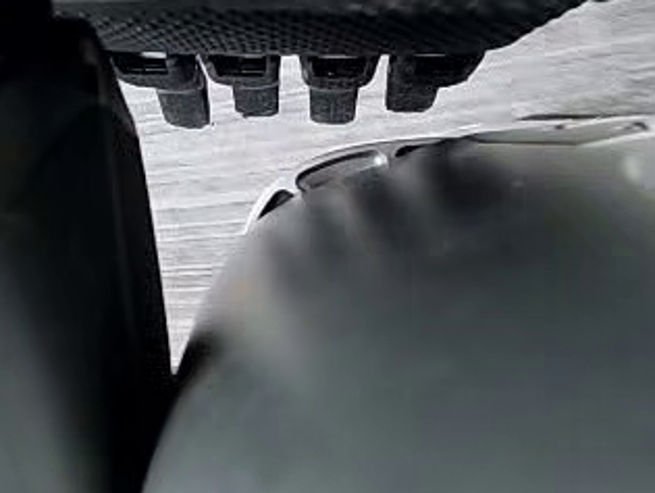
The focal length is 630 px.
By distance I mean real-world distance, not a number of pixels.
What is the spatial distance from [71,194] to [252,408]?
0.103 ft

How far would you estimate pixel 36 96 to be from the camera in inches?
2.33

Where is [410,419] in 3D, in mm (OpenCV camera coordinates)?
(9, 19, 71)

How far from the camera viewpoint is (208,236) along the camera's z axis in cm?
76.3

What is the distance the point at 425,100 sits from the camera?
0.446 ft

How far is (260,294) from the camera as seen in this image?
88 millimetres

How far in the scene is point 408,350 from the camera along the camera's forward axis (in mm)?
84

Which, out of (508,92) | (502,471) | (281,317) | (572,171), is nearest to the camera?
(502,471)

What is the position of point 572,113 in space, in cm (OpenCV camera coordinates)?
(22.5, -12.3, 59.2)

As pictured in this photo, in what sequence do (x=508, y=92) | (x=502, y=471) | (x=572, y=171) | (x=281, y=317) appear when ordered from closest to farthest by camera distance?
(x=502, y=471), (x=281, y=317), (x=572, y=171), (x=508, y=92)

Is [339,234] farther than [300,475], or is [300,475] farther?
[339,234]

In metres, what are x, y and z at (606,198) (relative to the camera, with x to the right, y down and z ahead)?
(0.041, -0.007, 0.095)

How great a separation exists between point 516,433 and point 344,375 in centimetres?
2.4

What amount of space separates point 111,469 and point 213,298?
30 mm

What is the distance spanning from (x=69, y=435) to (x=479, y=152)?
8.7 cm

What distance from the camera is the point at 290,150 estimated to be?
712mm

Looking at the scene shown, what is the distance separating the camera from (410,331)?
0.086 m

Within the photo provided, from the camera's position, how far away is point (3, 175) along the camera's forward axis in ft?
0.186

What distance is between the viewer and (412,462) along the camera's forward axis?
0.062 meters

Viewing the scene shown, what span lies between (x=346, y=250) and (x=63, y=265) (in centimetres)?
4.9

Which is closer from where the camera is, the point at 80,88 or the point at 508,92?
the point at 80,88

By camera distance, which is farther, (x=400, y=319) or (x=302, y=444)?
(x=400, y=319)
